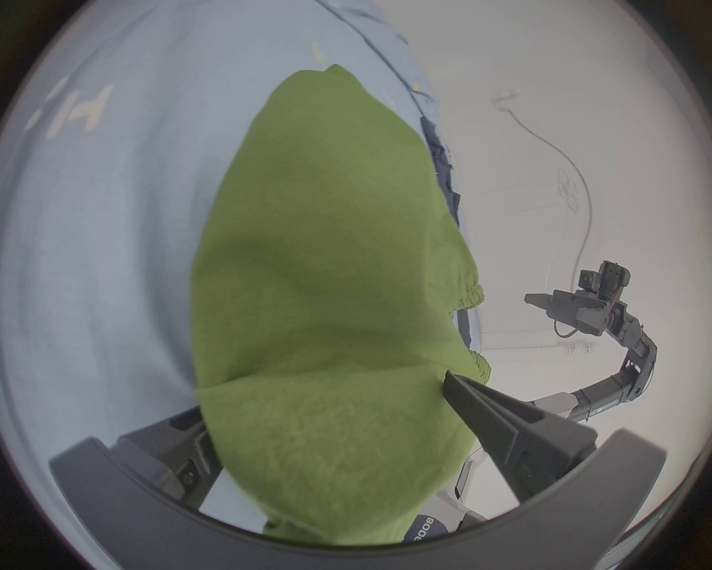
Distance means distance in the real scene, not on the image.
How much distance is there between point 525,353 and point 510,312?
0.198m

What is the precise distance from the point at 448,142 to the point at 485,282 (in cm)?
82.0

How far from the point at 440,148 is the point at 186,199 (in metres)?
0.623

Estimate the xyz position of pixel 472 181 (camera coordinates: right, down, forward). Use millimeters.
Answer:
(592, -524, 809)

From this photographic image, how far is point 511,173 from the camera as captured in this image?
687mm

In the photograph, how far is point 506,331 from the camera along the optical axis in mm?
710

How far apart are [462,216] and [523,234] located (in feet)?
0.966

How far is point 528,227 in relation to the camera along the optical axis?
65.6cm

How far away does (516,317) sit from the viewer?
2.252ft

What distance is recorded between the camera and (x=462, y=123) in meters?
0.821

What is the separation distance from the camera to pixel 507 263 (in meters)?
0.721

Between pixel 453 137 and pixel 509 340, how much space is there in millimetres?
1120

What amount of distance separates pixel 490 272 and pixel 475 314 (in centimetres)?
20.4

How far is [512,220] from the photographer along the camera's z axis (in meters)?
0.702

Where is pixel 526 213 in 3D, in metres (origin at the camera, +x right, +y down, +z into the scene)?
(0.769, -0.324, 0.660)

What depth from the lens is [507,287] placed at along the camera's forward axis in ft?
2.359

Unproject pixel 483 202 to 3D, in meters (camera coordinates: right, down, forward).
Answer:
(0.615, -0.399, 0.784)

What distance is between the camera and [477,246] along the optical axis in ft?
2.646
